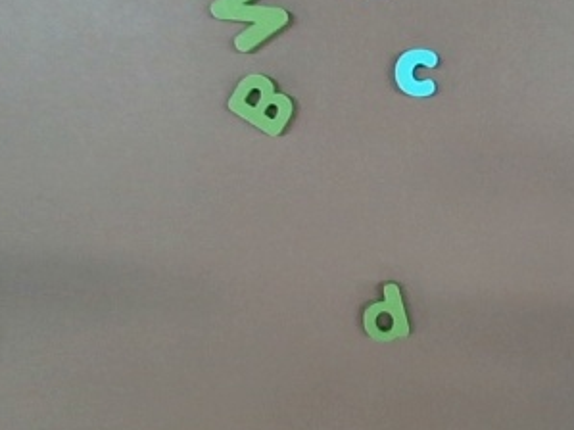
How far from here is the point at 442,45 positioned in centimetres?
40.0

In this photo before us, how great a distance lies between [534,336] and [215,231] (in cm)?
19.7

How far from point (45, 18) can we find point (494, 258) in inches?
10.92

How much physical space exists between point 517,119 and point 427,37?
68mm

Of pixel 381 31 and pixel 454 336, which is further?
pixel 454 336

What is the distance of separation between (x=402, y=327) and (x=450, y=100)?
13.2 cm

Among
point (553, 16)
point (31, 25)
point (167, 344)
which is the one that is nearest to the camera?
point (553, 16)

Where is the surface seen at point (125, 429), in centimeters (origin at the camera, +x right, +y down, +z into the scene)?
(-9.5, 12.9, 46.3)

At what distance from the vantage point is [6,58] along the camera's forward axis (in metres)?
0.427

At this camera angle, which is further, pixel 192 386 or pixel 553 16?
pixel 192 386

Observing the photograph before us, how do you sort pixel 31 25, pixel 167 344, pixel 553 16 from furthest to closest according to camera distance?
pixel 167 344, pixel 31 25, pixel 553 16

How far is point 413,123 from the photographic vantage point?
41.0 centimetres

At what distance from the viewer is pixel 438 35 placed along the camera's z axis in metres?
0.400

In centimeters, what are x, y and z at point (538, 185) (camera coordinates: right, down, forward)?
(14.3, -1.7, 40.8)

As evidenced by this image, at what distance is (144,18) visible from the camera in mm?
415

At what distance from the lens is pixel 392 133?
1.352 feet

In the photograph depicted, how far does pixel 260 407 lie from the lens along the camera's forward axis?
452 mm

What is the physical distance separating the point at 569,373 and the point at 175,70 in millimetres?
287

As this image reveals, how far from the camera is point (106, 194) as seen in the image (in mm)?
436

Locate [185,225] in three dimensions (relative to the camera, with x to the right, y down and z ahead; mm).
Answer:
(-55, 6, 435)

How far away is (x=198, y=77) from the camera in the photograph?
418 millimetres

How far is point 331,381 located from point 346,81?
0.176m

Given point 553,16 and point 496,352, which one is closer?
point 553,16
